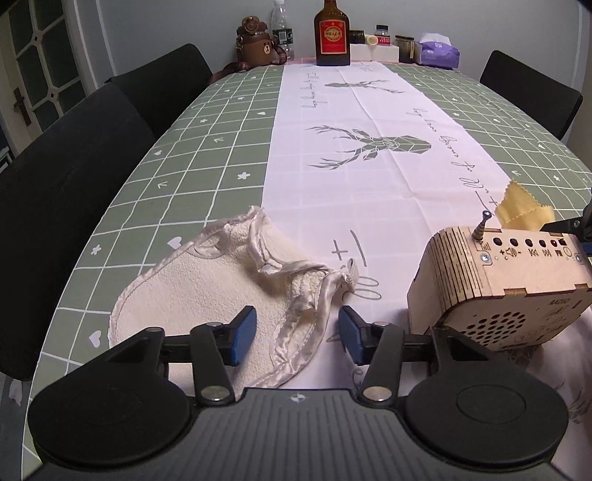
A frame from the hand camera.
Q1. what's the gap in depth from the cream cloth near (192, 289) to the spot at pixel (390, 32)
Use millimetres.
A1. approx. 503 mm

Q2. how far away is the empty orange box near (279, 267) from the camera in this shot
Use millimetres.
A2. not found

